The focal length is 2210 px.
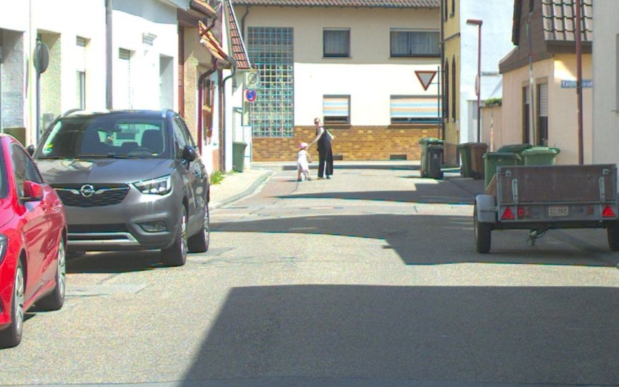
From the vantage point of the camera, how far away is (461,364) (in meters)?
13.4

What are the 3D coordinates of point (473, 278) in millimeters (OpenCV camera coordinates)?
(1508, 777, 20390)

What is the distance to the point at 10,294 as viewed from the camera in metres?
14.2

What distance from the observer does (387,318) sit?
16397mm

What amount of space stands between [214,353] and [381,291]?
4.96m

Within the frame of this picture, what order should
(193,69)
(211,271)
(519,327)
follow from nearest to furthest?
1. (519,327)
2. (211,271)
3. (193,69)

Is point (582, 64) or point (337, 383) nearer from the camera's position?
point (337, 383)

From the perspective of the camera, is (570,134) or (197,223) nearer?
(197,223)

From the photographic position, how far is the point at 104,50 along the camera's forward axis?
1371 inches

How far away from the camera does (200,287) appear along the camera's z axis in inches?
770

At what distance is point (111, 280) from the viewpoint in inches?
811

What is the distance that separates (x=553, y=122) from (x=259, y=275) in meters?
22.6

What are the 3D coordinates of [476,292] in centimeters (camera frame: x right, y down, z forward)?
(142, 84, 1886)

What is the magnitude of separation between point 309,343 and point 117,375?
1776 millimetres

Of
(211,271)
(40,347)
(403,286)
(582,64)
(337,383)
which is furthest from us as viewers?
(582,64)

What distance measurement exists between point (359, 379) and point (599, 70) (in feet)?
75.7

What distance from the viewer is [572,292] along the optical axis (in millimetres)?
19076

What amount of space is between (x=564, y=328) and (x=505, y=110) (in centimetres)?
4561

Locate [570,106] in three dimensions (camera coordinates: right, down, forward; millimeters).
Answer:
(5073, -1668, 42909)

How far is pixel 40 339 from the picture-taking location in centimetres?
1488

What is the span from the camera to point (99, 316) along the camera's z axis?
1684 cm

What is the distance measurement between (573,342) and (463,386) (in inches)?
106
